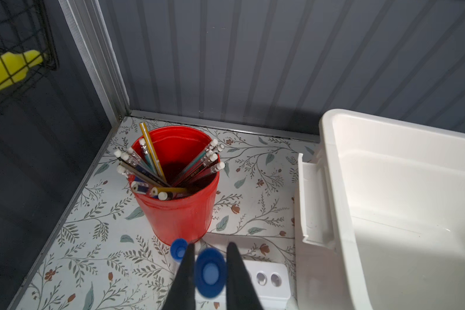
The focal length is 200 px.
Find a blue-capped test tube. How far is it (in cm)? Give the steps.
Pixel: (210, 271)
Edge pixels: (195, 272), (226, 273)
Apparent size = √((226 − 195)² + (273 − 272)²) = 31 px
True size ≈ 1.2 cm
Distance = focal length × true size / apparent size = 200 × 1.2 / 31 = 7.7 cm
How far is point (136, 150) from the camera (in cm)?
24.0
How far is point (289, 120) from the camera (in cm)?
48.7
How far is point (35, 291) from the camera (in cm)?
26.9
